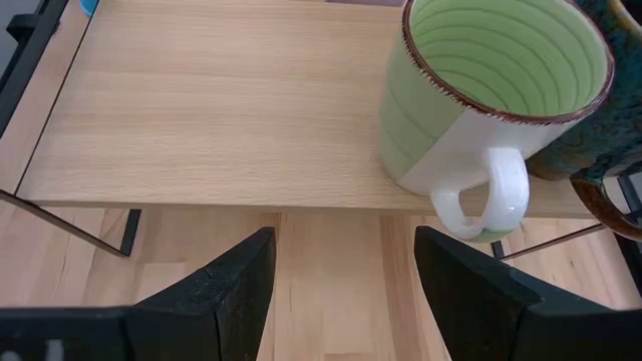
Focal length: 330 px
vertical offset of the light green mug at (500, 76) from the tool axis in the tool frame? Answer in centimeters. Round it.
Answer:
up by 5 centimeters
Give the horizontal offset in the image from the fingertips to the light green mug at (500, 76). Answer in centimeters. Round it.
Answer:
right by 9 centimeters
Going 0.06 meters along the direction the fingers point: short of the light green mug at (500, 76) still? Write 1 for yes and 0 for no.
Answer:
1
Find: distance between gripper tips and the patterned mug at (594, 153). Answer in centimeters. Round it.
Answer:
16 centimeters
